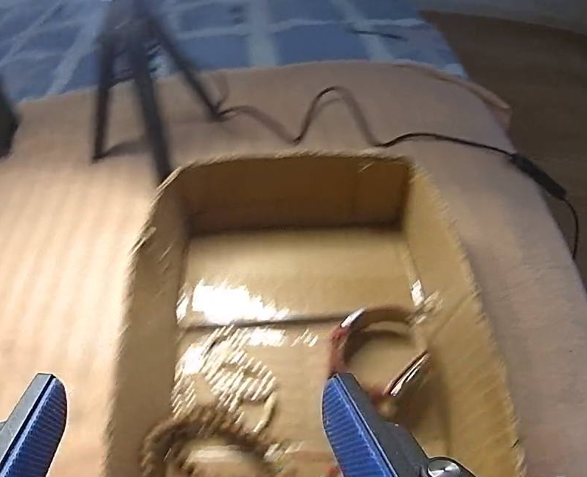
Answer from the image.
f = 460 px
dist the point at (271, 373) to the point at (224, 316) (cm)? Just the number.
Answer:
4.8
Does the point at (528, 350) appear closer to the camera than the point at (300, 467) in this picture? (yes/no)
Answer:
No.
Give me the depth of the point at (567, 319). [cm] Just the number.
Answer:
28.9
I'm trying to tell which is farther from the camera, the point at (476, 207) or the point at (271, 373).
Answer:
point at (476, 207)
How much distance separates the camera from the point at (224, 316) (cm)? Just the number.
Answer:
27.6
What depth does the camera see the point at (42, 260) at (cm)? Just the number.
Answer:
31.8
